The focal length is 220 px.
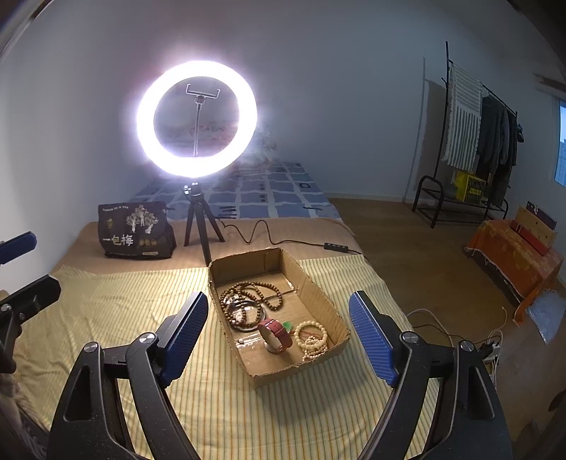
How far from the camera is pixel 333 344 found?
33.2 cm

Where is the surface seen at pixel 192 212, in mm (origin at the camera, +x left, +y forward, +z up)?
(219, 522, 58)

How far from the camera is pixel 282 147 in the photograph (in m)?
1.642

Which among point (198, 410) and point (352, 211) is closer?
point (198, 410)

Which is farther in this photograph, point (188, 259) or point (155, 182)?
point (155, 182)

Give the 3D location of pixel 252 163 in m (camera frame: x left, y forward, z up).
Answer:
(0.150, 1.225, 0.420)

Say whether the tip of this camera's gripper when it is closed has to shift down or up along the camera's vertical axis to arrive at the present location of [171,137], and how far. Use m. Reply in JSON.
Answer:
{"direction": "up", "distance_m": 0.247}

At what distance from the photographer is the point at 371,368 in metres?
0.289

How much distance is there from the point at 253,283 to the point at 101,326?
35.1cm

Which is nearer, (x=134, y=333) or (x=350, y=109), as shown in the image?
(x=134, y=333)

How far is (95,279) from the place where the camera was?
408mm

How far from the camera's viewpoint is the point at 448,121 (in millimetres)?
1191

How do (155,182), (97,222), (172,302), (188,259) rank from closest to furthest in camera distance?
(172,302) → (188,259) → (97,222) → (155,182)

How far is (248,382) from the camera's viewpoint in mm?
273

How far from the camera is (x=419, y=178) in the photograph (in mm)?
1825

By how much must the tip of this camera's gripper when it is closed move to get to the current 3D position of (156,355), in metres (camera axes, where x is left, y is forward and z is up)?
(0.050, -0.061, -0.012)

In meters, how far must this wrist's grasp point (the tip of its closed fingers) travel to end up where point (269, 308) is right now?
0.293

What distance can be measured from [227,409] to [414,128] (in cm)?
226.8

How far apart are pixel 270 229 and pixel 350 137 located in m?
1.386

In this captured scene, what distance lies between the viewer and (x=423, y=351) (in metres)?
0.063

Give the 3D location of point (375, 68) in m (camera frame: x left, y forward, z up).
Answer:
(-0.816, 1.293, 1.398)

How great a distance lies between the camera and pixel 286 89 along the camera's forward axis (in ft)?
4.591

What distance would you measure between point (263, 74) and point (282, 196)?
43.83 inches

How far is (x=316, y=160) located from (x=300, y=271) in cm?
149.3

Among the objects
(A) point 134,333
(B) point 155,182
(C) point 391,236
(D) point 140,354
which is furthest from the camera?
(C) point 391,236

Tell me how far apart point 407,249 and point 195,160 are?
1295mm

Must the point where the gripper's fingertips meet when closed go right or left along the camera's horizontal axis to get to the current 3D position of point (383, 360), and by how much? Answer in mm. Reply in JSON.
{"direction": "right", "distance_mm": 42}
